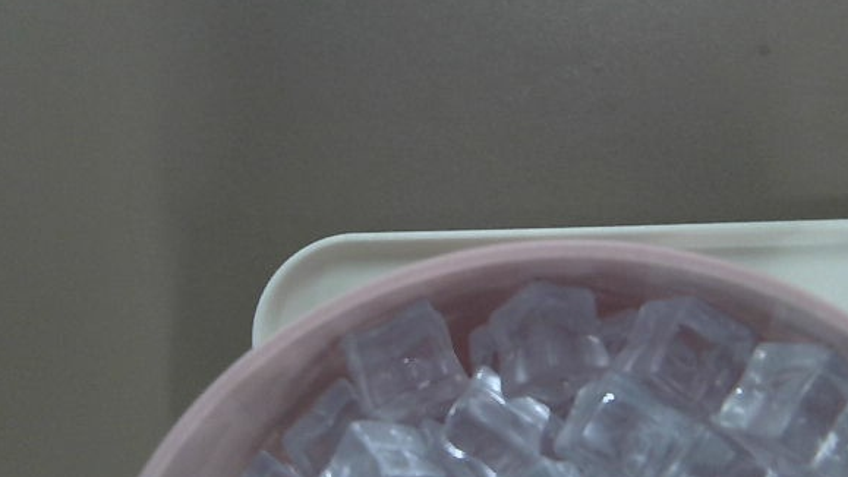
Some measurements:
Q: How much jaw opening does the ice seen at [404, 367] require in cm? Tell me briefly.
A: Edge to edge, the ice seen at [404, 367] spans 2.6 cm.
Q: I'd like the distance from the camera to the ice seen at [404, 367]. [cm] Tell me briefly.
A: The z-distance from the camera to the ice seen at [404, 367] is 17.0 cm.
